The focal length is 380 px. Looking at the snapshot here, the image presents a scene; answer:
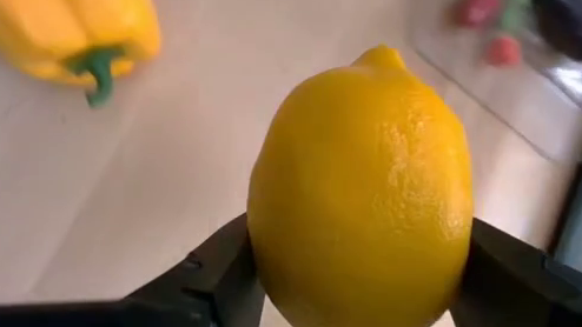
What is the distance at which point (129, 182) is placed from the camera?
23.5 cm

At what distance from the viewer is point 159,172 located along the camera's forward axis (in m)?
0.241

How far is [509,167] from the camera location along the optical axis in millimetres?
345

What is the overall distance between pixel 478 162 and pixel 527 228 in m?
0.089

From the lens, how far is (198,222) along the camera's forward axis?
0.817ft

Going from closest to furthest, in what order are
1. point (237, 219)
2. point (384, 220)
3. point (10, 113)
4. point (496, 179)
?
point (384, 220), point (237, 219), point (10, 113), point (496, 179)

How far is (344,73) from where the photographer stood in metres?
0.082

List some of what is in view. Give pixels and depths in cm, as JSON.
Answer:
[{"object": "lemon", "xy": [359, 202], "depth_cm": 7.0}]

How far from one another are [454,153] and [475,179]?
288 mm

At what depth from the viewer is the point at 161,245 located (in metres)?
0.241

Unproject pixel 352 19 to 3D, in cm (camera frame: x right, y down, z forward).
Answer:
(4.7, -10.9, 28.8)

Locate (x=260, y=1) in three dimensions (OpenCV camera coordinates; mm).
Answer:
(-20, -111, 264)

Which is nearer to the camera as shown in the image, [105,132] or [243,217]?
[243,217]

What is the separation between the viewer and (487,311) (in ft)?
0.243

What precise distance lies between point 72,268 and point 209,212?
8.3 cm

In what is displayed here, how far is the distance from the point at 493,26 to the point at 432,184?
0.333 metres

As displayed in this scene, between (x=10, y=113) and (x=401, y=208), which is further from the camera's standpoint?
(x=10, y=113)

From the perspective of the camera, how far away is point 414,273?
0.071 m
